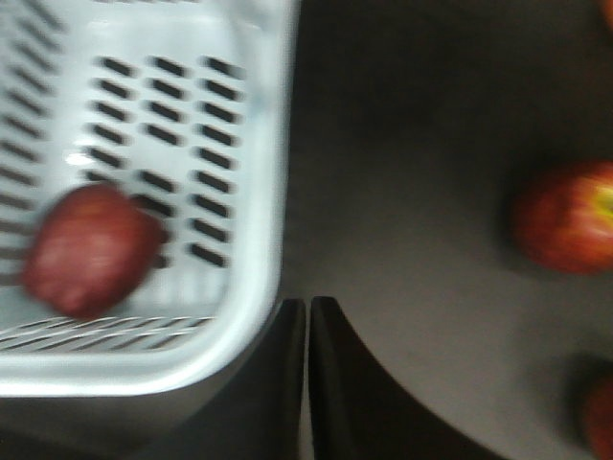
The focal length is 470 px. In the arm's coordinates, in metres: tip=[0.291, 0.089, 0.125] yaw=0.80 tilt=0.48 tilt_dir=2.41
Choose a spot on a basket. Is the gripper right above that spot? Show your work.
Basket: at (264, 145)
Going straight down, the gripper lands at: (311, 292)
Gap right in the picture ≈ -0.023 m
Gap up in the picture ≈ 0.074 m
Picture right, in the arm's axes = (cos(yaw), sin(yaw)) = (cos(0.80), sin(0.80)) = (0.697, 0.717)
Picture up, in the arm's axes = (-sin(yaw), cos(yaw)) = (-0.717, 0.697)
Move = gap right · picture right + gap up · picture up = -0.023 · (0.697, 0.717) + 0.074 · (-0.717, 0.697) = (-0.069, 0.035) m
Target = tip + move = (0.291, 0.089) + (-0.069, 0.035) = (0.222, 0.124) m
Distance to move = √((-0.069)² + 0.035²) = 0.077 m
Lined up (within 0.02 m)? 0.077 ≥ 0.02, so no
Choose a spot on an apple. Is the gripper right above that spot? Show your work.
Apple: at (90, 249)
Going straight down, the gripper lands at: (311, 292)
Gap right in the picture ≈ -0.131 m
Gap up in the picture ≈ 0.027 m
Picture right, in the arm's axes = (cos(yaw), sin(yaw)) = (cos(0.80), sin(0.80)) = (0.697, 0.717)
Picture up, in the arm's axes = (-sin(yaw), cos(yaw)) = (-0.717, 0.697)
Move = gap right · picture right + gap up · picture up = -0.131 · (0.697, 0.717) + 0.027 · (-0.717, 0.697) = (-0.111, -0.075) m
Target = tip + move = (0.291, 0.089) + (-0.111, -0.075) = (0.180, 0.014) m
Distance to move = √((-0.111)² + (-0.075)²) = 0.134 m
Lined up (within 0.02 m)? 0.134 ≥ 0.02, so no
